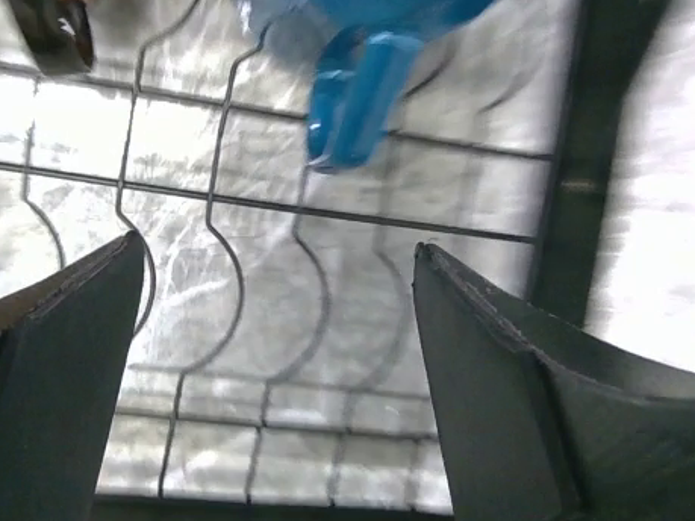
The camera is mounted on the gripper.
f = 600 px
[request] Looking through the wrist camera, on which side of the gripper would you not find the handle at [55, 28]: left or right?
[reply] right
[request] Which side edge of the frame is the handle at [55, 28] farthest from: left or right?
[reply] right
